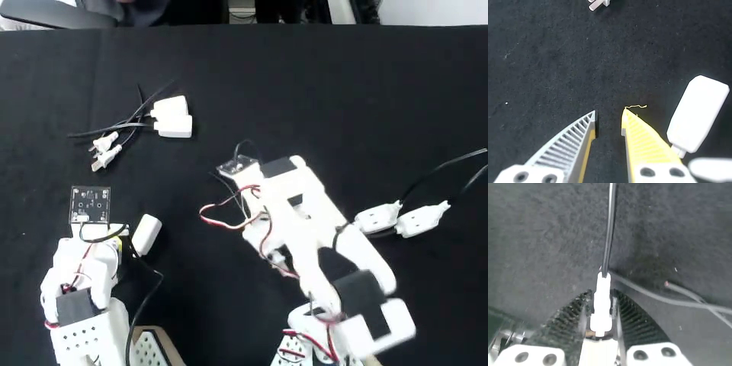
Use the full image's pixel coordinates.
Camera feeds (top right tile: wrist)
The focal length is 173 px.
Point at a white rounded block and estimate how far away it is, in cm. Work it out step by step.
Location: (697, 112)
Edges: (679, 147), (713, 79)
Size in the image = sqrt((713 - 679)^2 + (147 - 79)^2) = 76 px
True size ≈ 5.0 cm
Distance from the camera = focal length * true size / size in the image = 173 * 5.0 / 76 = 11.4 cm
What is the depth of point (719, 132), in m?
0.130
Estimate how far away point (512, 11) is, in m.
0.194
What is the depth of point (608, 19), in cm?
16.7
